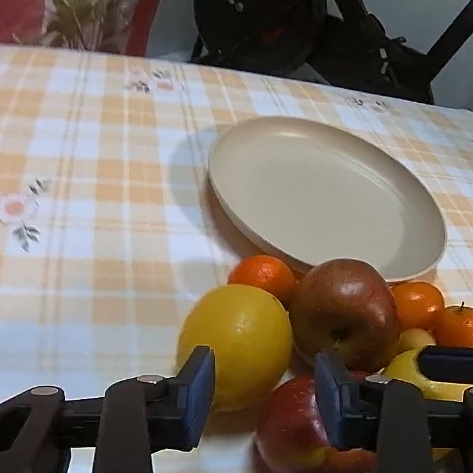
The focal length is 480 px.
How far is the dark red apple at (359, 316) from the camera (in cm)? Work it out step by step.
Actual span ≈ 5.8 cm
Endpoints: (291, 301), (399, 325)
Apparent span = sqrt((399 - 291)^2 + (325 - 301)^2) = 111 px
Distance from the camera = focal length * actual span / apparent span = 480 * 5.8 / 111 = 25.1 cm
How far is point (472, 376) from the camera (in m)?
0.184
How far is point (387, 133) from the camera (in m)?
0.534
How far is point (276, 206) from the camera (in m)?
0.364
